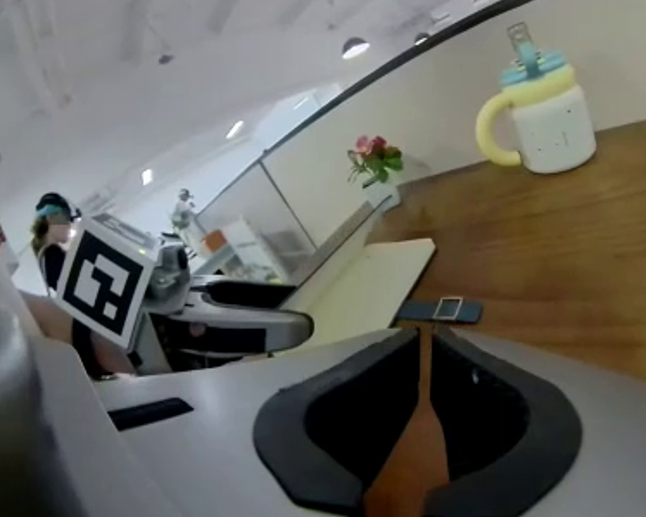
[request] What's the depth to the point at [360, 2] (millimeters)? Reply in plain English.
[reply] The distance between the lens and the point at [360, 2] is 3443 mm.
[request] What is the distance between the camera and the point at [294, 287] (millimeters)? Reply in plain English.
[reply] Seen from the camera, the point at [294, 287] lies at a depth of 294 mm.
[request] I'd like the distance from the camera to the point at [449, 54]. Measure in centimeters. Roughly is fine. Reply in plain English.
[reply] The estimated depth of the point at [449, 54] from the camera is 34 cm.
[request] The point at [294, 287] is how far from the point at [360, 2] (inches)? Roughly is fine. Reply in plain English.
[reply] The vector from the point at [360, 2] to the point at [294, 287] has a length of 220 in.
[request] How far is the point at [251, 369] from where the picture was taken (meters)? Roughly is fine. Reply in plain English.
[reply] The depth of the point at [251, 369] is 0.09 m.
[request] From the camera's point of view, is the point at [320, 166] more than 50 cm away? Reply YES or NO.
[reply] YES
